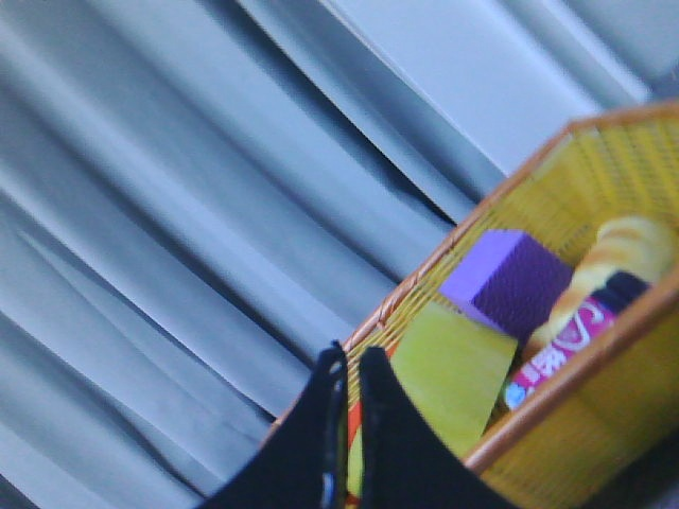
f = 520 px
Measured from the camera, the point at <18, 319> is 64.4 centimeters away.
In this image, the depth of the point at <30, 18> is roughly 59.6 centimeters.
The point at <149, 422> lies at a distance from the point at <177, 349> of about 9.9 centimeters.
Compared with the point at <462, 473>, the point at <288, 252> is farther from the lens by 57.2 centimeters.
